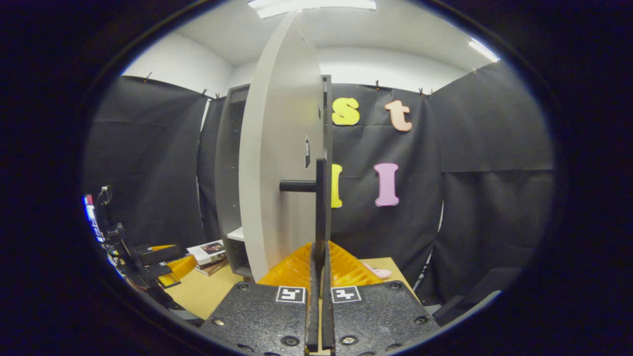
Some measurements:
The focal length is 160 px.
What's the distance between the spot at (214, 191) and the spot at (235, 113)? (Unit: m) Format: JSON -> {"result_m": 0.77}
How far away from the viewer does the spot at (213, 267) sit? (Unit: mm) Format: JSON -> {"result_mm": 604}
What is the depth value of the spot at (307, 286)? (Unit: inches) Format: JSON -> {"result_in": 3}
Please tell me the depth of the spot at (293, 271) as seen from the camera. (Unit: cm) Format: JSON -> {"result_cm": 9}
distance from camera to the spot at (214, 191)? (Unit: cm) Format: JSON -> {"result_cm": 103}
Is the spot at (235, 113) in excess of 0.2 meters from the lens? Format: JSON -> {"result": true}
